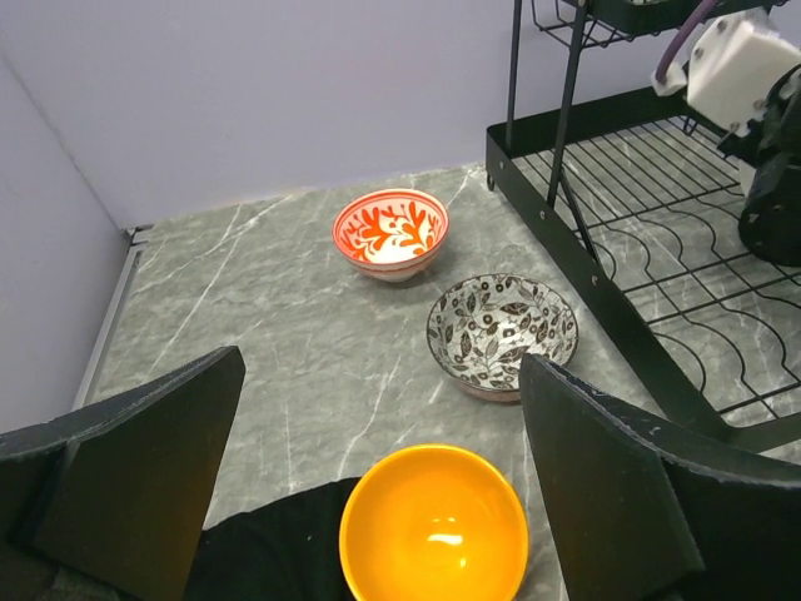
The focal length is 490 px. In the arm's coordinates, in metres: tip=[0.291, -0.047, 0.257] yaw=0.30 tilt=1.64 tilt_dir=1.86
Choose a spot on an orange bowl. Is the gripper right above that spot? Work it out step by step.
Orange bowl: pixel (434, 529)
Where the gripper would land: (428, 571)
Gap right in the image ~ 0.005 m
Gap up in the image ~ 0.024 m
Image right, in the arm's axes = (cos(yaw), sin(yaw)) = (cos(0.30), sin(0.30)) = (0.955, 0.296)
Image up, in the arm's axes = (-sin(yaw), cos(yaw)) = (-0.296, 0.955)
Move = gap right * image right + gap up * image up = 0.005 * (0.955, 0.296) + 0.024 * (-0.296, 0.955) = (-0.002, 0.024) m
New position = tip + move = (0.291, -0.047) + (-0.002, 0.024) = (0.289, -0.023) m
Distance to move = sqrt((-0.002)**2 + 0.024**2) = 0.024 m
Lined up (within 0.02 m)? 0.024 >= 0.02, so no
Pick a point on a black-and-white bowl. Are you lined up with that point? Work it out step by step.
Black-and-white bowl: pixel (493, 318)
Where the gripper would land: (428, 571)
Gap right in the image ~ 0.066 m
Gap up in the image ~ 0.203 m
Image right, in the arm's axes = (cos(yaw), sin(yaw)) = (cos(0.30), sin(0.30)) = (0.955, 0.296)
Image up, in the arm's axes = (-sin(yaw), cos(yaw)) = (-0.296, 0.955)
Move = gap right * image right + gap up * image up = 0.066 * (0.955, 0.296) + 0.203 * (-0.296, 0.955) = (0.003, 0.213) m
New position = tip + move = (0.291, -0.047) + (0.003, 0.213) = (0.294, 0.166) m
Distance to move = sqrt(0.003**2 + 0.213**2) = 0.213 m
Lined up (within 0.02 m)? 0.213 >= 0.02, so no
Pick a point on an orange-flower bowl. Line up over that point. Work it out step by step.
Orange-flower bowl: pixel (391, 232)
Where the gripper would land: (428, 571)
Gap right in the image ~ -0.028 m
Gap up in the image ~ 0.332 m
Image right, in the arm's axes = (cos(yaw), sin(yaw)) = (cos(0.30), sin(0.30)) = (0.955, 0.296)
Image up, in the arm's axes = (-sin(yaw), cos(yaw)) = (-0.296, 0.955)
Move = gap right * image right + gap up * image up = -0.028 * (0.955, 0.296) + 0.332 * (-0.296, 0.955) = (-0.125, 0.309) m
New position = tip + move = (0.291, -0.047) + (-0.125, 0.309) = (0.166, 0.262) m
Distance to move = sqrt((-0.125)**2 + 0.309**2) = 0.333 m
Lined up before the move (within 0.02 m)? 0.333 >= 0.02, so no
